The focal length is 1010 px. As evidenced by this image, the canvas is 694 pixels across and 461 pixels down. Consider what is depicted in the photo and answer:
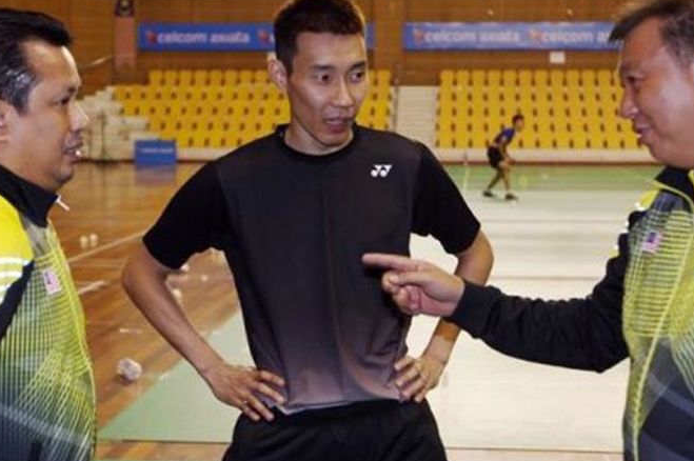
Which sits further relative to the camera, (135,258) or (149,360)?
(149,360)

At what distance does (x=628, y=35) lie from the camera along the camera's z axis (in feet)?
7.13

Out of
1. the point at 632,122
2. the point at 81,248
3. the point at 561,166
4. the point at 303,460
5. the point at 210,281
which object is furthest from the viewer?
the point at 561,166

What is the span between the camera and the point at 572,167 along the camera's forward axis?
2695 cm

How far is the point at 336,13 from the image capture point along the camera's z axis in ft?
9.46

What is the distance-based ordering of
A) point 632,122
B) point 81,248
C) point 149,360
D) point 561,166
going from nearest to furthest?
point 632,122 → point 149,360 → point 81,248 → point 561,166

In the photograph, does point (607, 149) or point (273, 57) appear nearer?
point (273, 57)

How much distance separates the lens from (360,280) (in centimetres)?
286

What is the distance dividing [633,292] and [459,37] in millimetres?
27668

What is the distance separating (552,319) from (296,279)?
0.74 meters

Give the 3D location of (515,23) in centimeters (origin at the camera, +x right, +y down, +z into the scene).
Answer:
(480, -590, 2891)

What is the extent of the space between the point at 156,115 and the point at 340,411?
27224 millimetres

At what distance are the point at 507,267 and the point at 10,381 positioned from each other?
931cm

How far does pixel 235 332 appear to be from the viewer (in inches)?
333

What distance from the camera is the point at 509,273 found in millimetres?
10800

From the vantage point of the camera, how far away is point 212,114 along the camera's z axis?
29.4 m

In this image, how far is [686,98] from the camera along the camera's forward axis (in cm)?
206

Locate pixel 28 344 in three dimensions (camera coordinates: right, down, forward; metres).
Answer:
(-0.68, 0.24, 2.18)

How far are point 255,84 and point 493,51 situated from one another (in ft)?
23.0

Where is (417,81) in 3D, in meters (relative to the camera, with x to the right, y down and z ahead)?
(2.07, -4.36, 29.69)

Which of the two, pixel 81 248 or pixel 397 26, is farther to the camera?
pixel 397 26

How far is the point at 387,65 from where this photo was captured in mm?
29599

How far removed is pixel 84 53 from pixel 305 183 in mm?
27490
